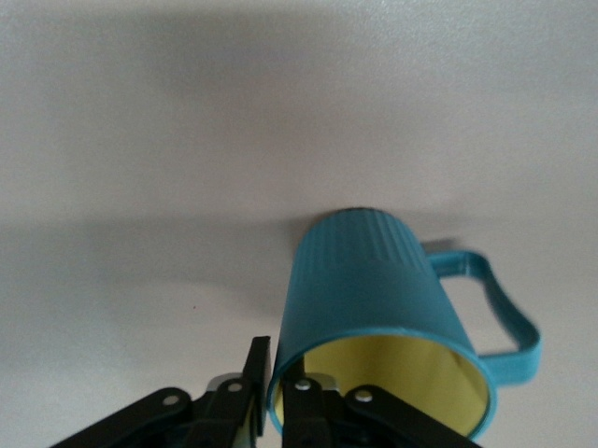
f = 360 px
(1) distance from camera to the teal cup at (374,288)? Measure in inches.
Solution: 5.5in.
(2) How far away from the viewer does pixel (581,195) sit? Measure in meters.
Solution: 0.194m.
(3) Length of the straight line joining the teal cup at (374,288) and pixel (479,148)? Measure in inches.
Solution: 3.9in.
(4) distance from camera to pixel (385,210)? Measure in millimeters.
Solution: 201mm.
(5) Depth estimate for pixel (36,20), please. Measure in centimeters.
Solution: 15.9cm.
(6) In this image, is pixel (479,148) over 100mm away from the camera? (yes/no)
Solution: Yes.
